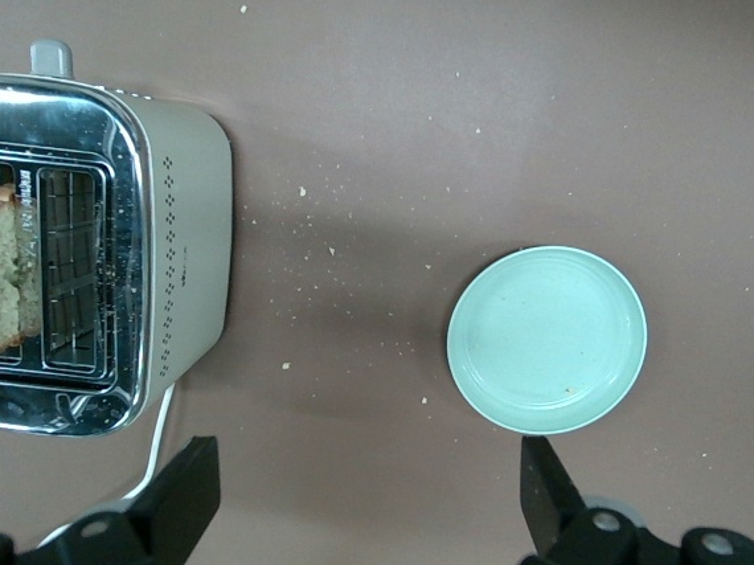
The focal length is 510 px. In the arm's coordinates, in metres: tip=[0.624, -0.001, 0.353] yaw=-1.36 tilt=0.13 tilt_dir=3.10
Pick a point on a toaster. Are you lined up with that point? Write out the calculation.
Toaster: pixel (118, 173)
Spot straight below the gripper: (405, 238)
Error right in the picture ≈ -0.175 m
Error up in the picture ≈ 0.079 m
Picture right, in the arm's axes = (cos(yaw), sin(yaw)) = (cos(-1.36), sin(-1.36)) = (0.209, -0.978)
Picture up, in the arm's axes = (-sin(yaw), cos(yaw)) = (0.978, 0.209)
Move = error right × picture right + error up × picture up = -0.175 × (0.209, -0.978) + 0.079 × (0.978, 0.209) = (0.041, 0.188) m
Goal = tip + move = (0.624, -0.001) + (0.041, 0.188) = (0.665, 0.187) m
Distance to move = √(0.041² + 0.188²) = 0.192 m
Lined up (within 0.02 m)? 0.192 ≥ 0.02, so no
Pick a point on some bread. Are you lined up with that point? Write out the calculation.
Bread: pixel (7, 263)
Spot straight below the gripper: (405, 238)
Error right in the picture ≈ -0.249 m
Error up in the picture ≈ 0.025 m (measured parallel to the ground, though from here the point appears below the landing spot)
Picture right, in the arm's axes = (cos(yaw), sin(yaw)) = (cos(-1.36), sin(-1.36)) = (0.209, -0.978)
Picture up, in the arm's axes = (-sin(yaw), cos(yaw)) = (0.978, 0.209)
Move = error right × picture right + error up × picture up = -0.249 × (0.209, -0.978) + 0.025 × (0.978, 0.209) = (-0.028, 0.249) m
Goal = tip + move = (0.624, -0.001) + (-0.028, 0.249) = (0.596, 0.248) m
Distance to move = √((-0.028)² + 0.249²) = 0.251 m
Lined up (within 0.02 m)? 0.251 ≥ 0.02, so no
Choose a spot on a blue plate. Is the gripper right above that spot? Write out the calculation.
Blue plate: pixel (548, 327)
Spot straight below the gripper: (405, 238)
Error right in the picture ≈ 0.145 m
Error up in the picture ≈ -0.096 m
Picture right, in the arm's axes = (cos(yaw), sin(yaw)) = (cos(-1.36), sin(-1.36)) = (0.209, -0.978)
Picture up, in the arm's axes = (-sin(yaw), cos(yaw)) = (0.978, 0.209)
Move = error right × picture right + error up × picture up = 0.145 × (0.209, -0.978) + (-0.096) × (0.978, 0.209) = (-0.064, -0.162) m
Goal = tip + move = (0.624, -0.001) + (-0.064, -0.162) = (0.560, -0.163) m
Distance to move = √((-0.064)² + (-0.162)²) = 0.174 m
Lined up (within 0.02 m)? 0.174 ≥ 0.02, so no
